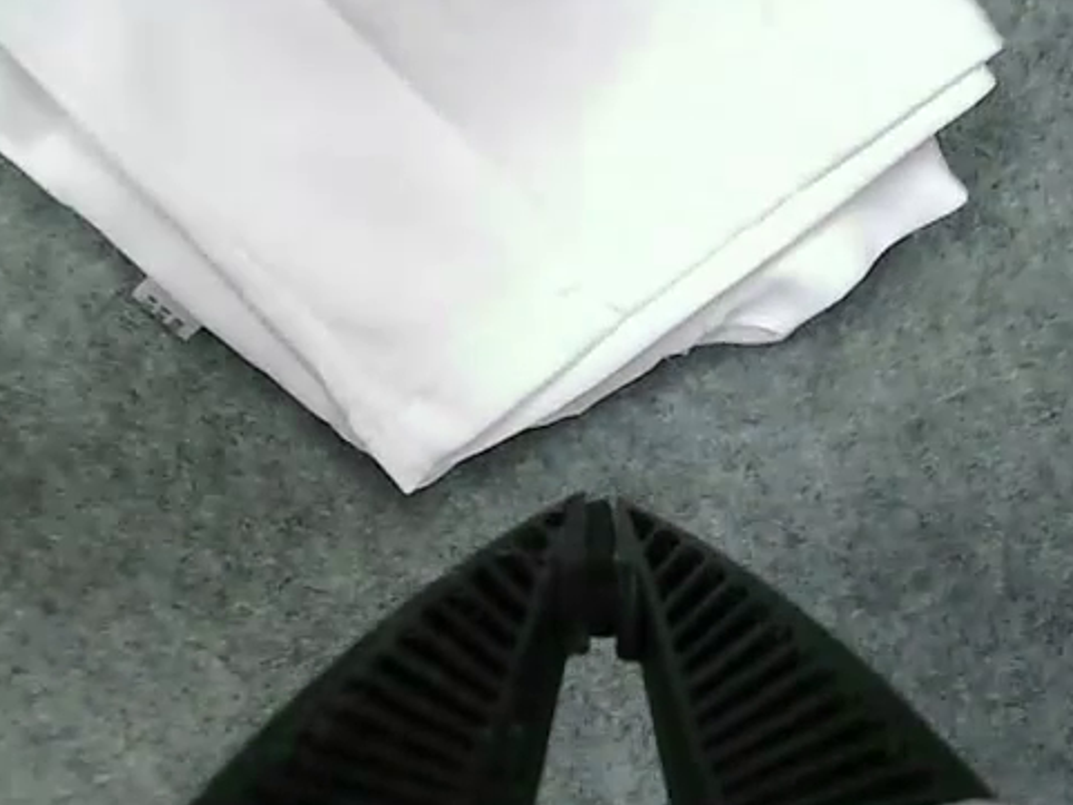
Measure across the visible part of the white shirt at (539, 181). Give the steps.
Physical size ≈ 17.6 cm
Opposite edges: (34, 181), (958, 181)
Size in pixels = 958 - 34 = 924 px
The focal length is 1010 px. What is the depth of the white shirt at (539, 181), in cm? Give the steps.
Depth = focal length * physical size / size in pixels = 1010 * 17.6 / 924 = 19.2 cm
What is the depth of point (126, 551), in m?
0.224
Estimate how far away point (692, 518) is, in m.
0.233
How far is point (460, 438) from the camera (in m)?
0.206
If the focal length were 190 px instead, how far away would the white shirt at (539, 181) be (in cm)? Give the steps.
Depth = focal length * physical size / size in pixels = 190 * 17.6 / 924 = 3.6 cm
